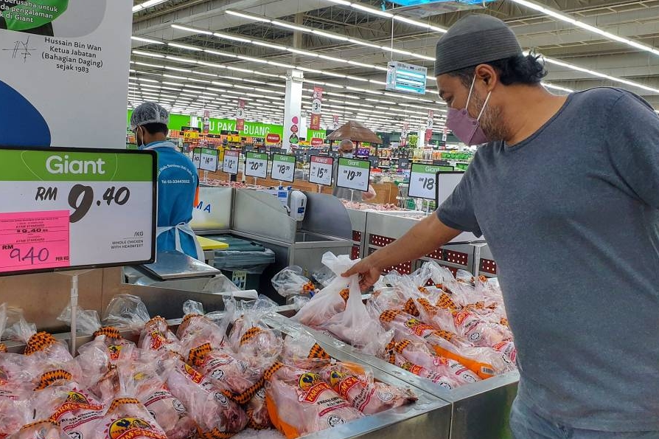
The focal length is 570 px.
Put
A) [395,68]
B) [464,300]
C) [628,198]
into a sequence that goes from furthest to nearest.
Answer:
1. [395,68]
2. [464,300]
3. [628,198]

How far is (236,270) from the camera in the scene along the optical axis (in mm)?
5272

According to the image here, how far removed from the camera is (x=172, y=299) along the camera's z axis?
2.21m

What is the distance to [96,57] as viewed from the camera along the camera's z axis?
6.98ft

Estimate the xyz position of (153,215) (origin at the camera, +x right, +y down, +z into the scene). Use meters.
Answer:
(-0.54, -0.01, 1.76)

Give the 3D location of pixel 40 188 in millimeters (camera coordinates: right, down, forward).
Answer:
(-774, -83, 1541)

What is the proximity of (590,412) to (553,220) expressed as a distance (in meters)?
0.44

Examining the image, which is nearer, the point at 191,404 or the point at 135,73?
the point at 191,404

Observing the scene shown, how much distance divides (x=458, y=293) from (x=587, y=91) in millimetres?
1431

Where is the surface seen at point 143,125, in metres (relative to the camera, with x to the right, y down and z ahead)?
(-1.21, -0.61, 3.73)

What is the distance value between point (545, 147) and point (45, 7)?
172 cm

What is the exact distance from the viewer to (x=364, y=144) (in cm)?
3623

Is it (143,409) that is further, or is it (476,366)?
(476,366)

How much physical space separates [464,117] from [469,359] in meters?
0.80

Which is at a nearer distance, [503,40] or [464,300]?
[503,40]

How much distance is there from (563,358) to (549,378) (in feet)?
0.22

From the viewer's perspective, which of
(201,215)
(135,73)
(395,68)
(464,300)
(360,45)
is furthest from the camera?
(135,73)

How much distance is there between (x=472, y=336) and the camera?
2143 millimetres

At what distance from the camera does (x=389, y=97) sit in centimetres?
2955

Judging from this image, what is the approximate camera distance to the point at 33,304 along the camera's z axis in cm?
189

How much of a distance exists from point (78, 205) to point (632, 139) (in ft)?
4.62

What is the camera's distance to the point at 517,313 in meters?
1.43

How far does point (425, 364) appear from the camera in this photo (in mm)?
1787
